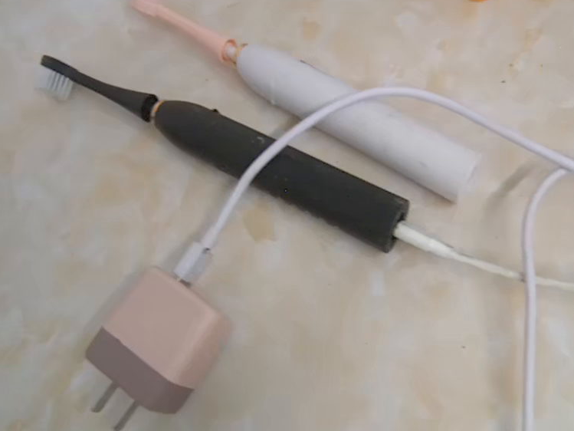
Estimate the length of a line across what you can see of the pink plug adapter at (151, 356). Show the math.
Actual span ≈ 4.5 cm
Endpoints: (106, 319), (192, 391)
Span in pixels = √((192 − 106)² + (391 − 319)²) = 112 px
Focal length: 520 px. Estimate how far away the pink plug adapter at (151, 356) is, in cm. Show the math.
Distance = focal length × actual span / span in pixels = 520 × 4.5 / 112 = 20.9 cm
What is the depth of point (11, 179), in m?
0.27
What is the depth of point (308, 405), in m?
0.22
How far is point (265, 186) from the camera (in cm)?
24.0
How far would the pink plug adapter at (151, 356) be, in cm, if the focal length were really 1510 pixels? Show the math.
Distance = focal length × actual span / span in pixels = 1510 × 4.5 / 112 = 60.7 cm
